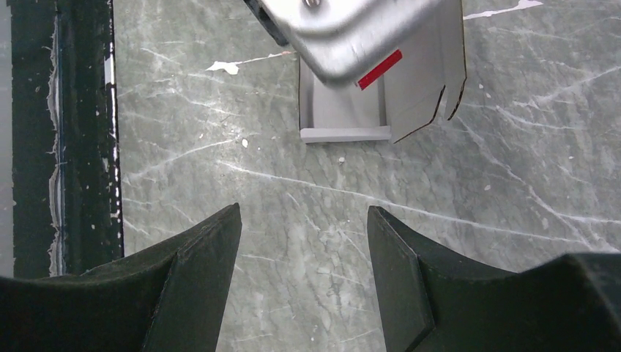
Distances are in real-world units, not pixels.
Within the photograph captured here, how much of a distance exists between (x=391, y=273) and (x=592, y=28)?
0.33m

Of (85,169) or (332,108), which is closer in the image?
(332,108)

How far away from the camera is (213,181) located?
309mm

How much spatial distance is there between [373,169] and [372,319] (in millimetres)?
132

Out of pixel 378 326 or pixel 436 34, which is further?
pixel 378 326

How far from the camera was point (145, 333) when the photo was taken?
6.7cm

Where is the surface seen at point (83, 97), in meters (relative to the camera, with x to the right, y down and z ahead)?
(-0.249, -0.083, 0.336)

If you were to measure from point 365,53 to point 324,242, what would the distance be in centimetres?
22.8

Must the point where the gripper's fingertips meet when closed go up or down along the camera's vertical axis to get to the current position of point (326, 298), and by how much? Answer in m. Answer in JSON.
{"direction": "down", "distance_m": 0.092}

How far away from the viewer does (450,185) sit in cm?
28.2

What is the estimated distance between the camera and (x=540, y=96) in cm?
28.4

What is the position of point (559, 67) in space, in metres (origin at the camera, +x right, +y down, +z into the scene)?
(0.220, -0.097, 0.285)

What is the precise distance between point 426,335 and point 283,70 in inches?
11.27

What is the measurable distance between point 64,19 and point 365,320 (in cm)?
44.8

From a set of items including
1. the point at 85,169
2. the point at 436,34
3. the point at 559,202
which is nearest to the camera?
the point at 436,34

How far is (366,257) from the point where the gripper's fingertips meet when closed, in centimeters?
15.3

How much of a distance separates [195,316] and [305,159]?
0.707ft

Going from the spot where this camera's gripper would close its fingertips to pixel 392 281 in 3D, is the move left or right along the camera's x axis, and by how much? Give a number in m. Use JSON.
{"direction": "right", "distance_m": 0.031}

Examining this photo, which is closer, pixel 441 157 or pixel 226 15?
pixel 441 157

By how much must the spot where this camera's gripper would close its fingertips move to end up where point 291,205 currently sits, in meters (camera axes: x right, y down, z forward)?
(-0.017, 0.010, 0.147)

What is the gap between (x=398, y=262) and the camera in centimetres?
9.5

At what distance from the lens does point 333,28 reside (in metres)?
0.08

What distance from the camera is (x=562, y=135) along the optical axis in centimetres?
27.7

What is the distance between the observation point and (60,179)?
0.32 metres

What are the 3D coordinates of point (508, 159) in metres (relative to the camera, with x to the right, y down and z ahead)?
(0.170, -0.013, 0.280)

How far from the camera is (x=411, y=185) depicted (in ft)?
0.94

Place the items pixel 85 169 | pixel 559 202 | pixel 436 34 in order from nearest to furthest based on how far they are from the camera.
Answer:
1. pixel 436 34
2. pixel 559 202
3. pixel 85 169
